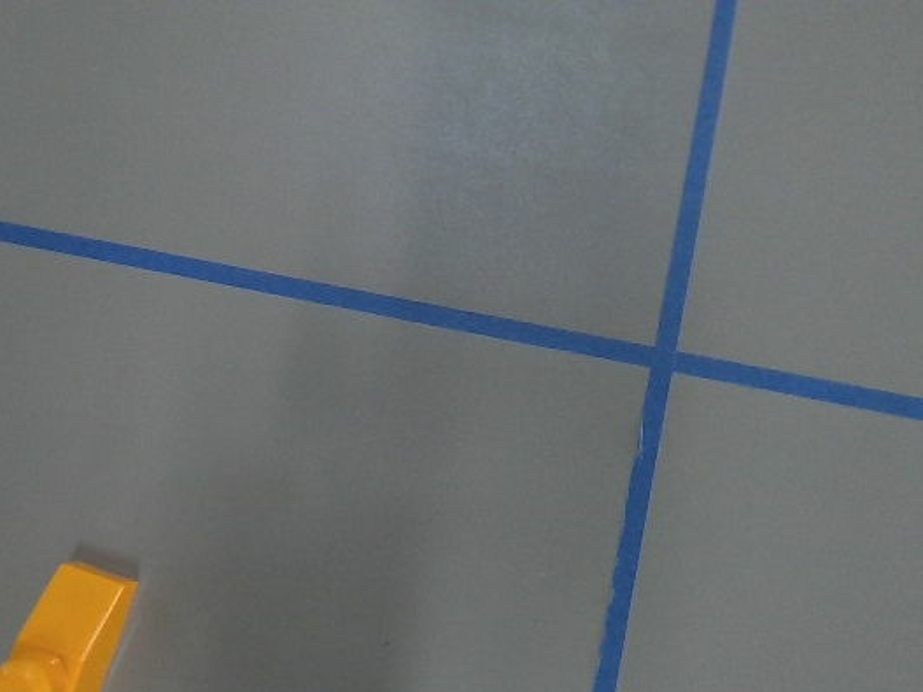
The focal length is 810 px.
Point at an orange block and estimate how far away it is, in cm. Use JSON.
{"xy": [49, 684], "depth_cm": 32.2}
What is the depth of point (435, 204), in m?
0.39
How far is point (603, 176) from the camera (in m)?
0.39
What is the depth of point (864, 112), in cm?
38.4
